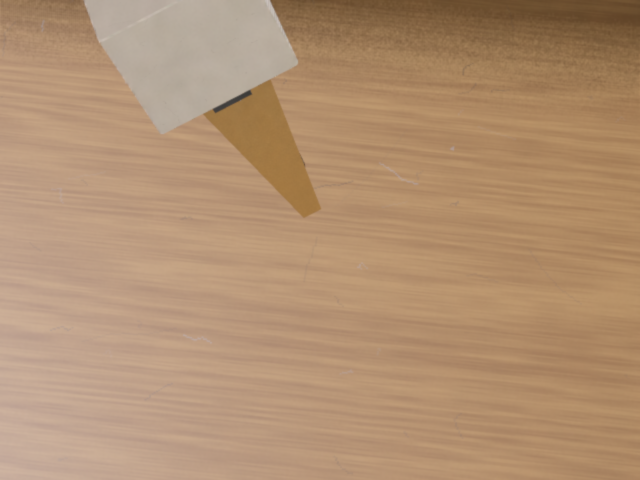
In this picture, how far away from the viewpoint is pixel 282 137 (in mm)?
636

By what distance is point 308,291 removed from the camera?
845 millimetres

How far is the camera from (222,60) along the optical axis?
1.861 ft

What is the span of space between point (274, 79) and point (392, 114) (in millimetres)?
57

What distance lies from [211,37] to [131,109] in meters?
0.354

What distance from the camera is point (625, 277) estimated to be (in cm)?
85.3

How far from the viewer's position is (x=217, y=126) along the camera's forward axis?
0.618 metres

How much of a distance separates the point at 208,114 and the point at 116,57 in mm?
62

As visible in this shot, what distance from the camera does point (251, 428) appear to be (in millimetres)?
801

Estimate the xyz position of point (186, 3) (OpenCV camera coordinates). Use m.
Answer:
(-0.036, -0.064, 0.549)

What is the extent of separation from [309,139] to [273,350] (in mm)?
118

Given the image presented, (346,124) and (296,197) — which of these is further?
(346,124)

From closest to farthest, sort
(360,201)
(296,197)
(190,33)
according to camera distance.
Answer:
(190,33), (296,197), (360,201)

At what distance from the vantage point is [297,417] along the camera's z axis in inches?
31.68

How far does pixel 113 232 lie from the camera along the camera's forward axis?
0.864 meters

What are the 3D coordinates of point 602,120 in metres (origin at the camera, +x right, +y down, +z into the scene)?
(0.127, -0.054, 0.910)

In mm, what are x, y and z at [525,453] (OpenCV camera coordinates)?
(81, 84, 795)

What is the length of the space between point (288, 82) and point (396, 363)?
0.164 m

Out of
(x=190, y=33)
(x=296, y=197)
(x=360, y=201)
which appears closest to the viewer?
(x=190, y=33)

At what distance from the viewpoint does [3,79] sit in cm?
92.1

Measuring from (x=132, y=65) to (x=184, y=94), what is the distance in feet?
0.066

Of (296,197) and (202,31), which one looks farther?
(296,197)
